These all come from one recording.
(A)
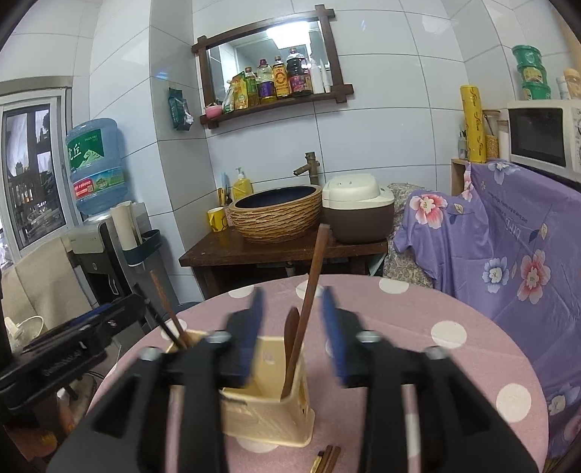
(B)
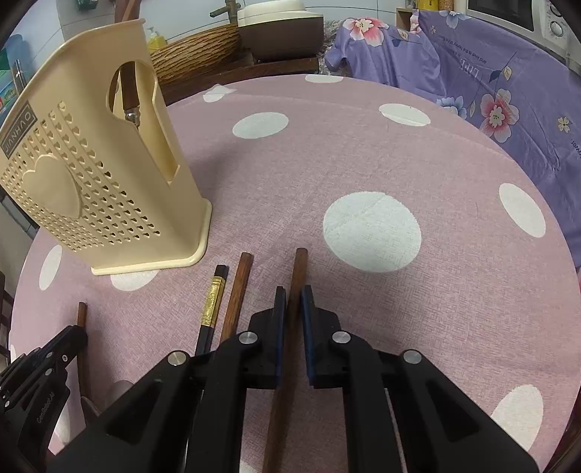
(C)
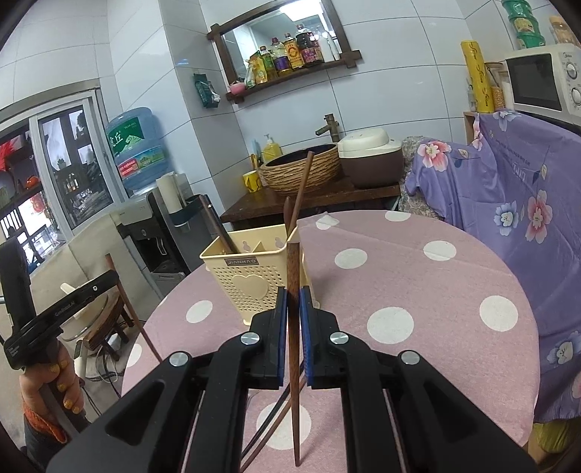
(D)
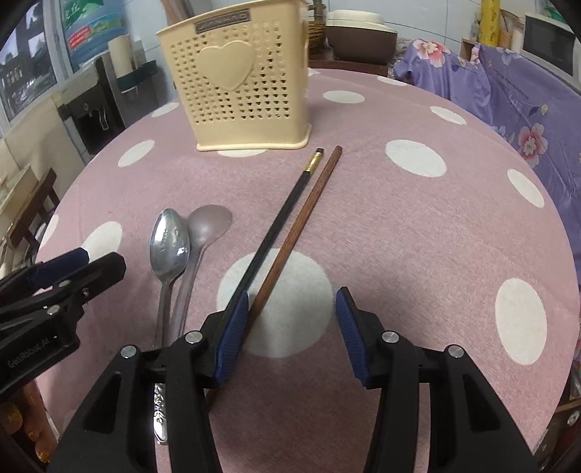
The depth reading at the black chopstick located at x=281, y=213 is 17 cm.
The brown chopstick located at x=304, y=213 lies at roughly 17 cm from the camera.
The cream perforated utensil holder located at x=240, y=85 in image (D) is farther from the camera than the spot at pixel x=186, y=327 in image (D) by 5 cm.
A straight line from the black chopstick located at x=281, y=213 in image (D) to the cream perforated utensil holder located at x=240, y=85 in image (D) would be 13 cm long.
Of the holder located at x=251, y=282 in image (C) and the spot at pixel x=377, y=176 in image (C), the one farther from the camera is the spot at pixel x=377, y=176 in image (C).
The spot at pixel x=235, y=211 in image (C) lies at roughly 104 cm from the camera.
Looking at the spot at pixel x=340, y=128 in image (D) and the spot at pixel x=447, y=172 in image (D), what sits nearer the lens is the spot at pixel x=447, y=172 in image (D).
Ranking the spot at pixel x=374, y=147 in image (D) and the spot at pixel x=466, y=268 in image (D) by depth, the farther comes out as the spot at pixel x=374, y=147 in image (D).
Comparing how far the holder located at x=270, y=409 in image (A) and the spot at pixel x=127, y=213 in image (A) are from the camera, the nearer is the holder located at x=270, y=409 in image (A).
